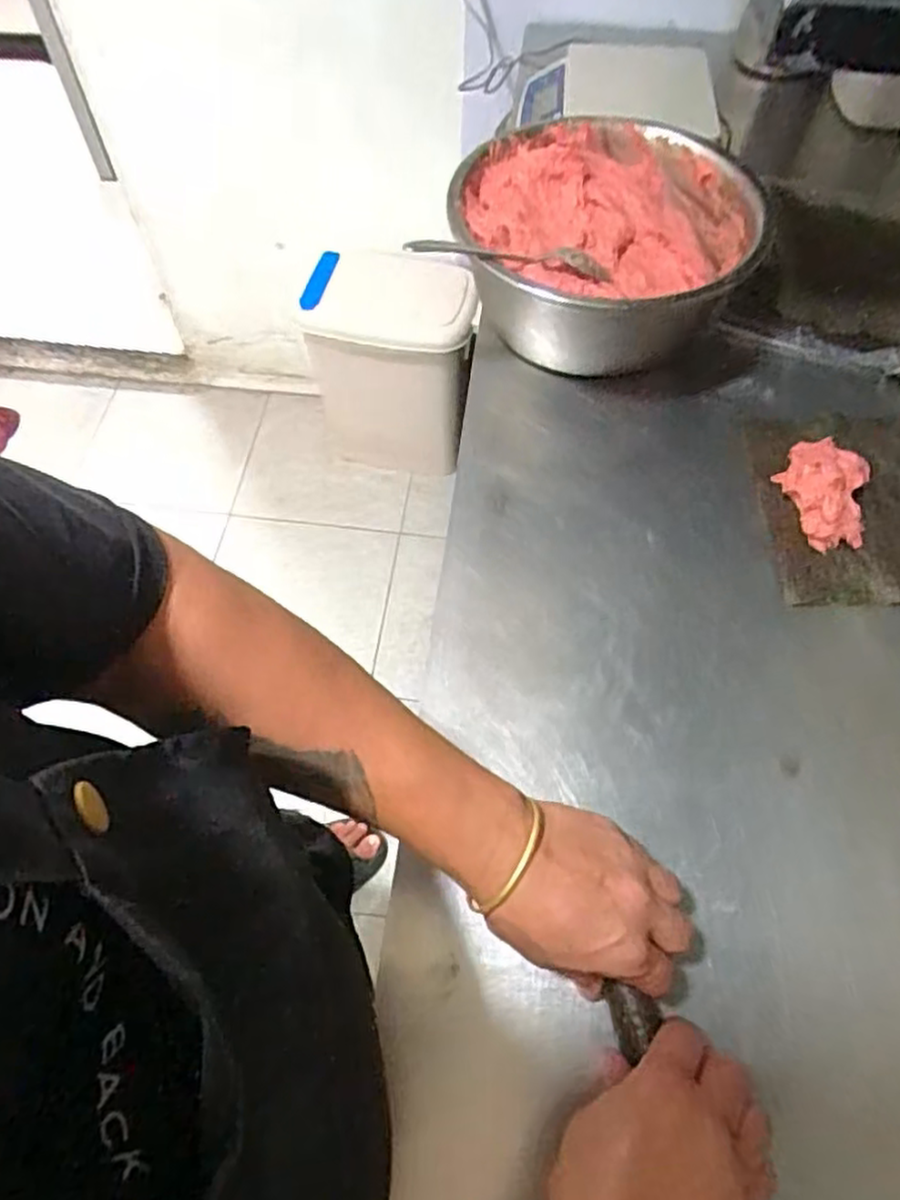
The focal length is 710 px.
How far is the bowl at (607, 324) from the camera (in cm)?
70.2
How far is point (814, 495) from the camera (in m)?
0.599
